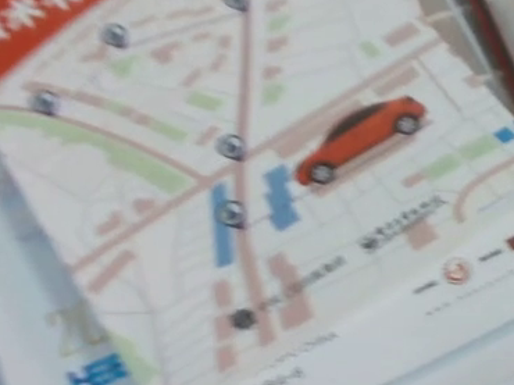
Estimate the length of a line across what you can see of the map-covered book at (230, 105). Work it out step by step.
Real span ≈ 17.4 cm
Endpoints: (18, 186), (431, 29)
Apparent span = √((431 - 18)² + (186 - 29)²) = 442 px
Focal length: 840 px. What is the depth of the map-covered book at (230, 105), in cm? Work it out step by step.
Distance = focal length · real span / apparent span = 840 · 17.4 / 442 = 33.1 cm
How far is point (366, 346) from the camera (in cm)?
30.7
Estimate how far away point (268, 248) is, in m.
0.308
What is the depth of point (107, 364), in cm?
30.6
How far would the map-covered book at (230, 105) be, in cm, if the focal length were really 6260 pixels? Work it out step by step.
Distance = focal length · real span / apparent span = 6260 · 17.4 / 442 = 246.4 cm
